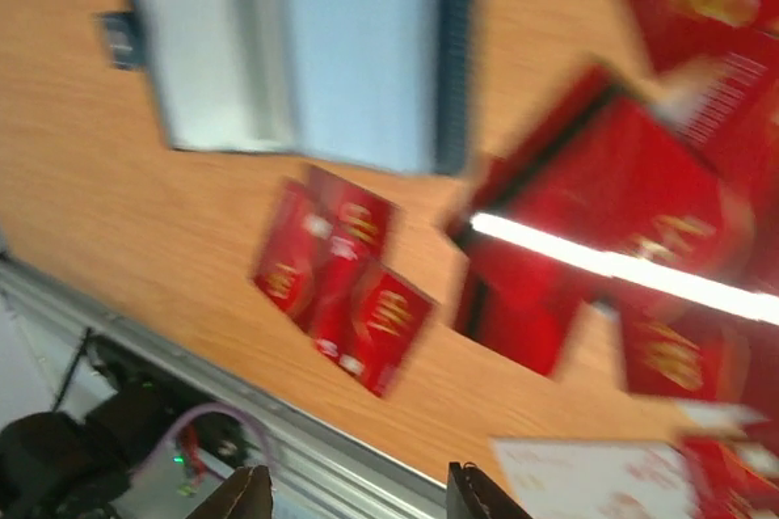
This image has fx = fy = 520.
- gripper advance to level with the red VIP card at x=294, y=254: 19.3 centimetres
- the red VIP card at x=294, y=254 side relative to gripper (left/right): left
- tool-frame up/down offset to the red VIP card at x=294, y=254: down: 2.2 centimetres
